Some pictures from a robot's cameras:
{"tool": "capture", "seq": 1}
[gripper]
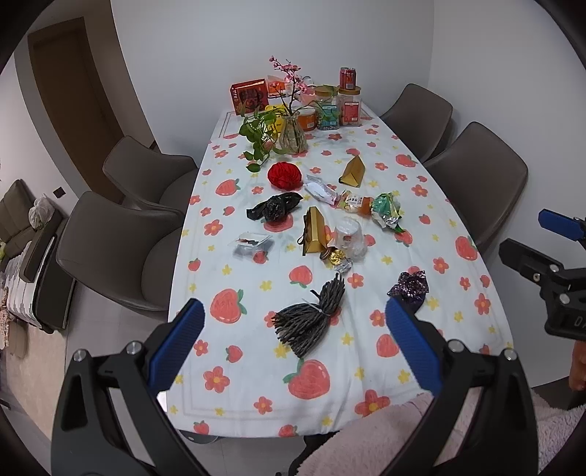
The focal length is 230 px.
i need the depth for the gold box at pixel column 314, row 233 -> 474 mm.
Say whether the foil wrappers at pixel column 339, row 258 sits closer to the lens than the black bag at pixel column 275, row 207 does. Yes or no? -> Yes.
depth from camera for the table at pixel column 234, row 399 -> 323 mm.
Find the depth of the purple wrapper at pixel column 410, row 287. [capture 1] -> 397 mm.
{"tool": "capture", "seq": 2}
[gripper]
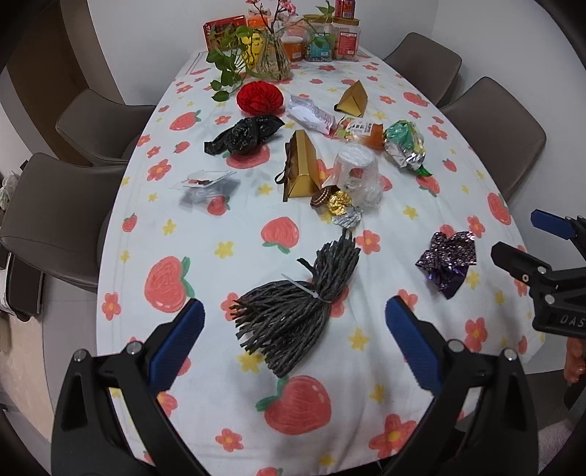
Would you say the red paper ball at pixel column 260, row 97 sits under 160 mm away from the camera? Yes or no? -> No.
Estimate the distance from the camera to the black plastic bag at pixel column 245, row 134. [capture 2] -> 321 mm.
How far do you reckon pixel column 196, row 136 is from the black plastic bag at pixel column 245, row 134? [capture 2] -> 148 mm.
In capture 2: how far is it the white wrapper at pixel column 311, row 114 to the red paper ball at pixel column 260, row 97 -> 103 mm.
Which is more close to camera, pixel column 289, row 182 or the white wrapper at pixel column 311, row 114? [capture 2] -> Pixel column 289, row 182.
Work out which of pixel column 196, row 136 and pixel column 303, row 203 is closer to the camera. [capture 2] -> Pixel column 303, row 203.
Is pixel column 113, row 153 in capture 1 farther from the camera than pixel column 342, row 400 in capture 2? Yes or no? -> Yes.
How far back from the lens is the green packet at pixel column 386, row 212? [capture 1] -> 489 mm.
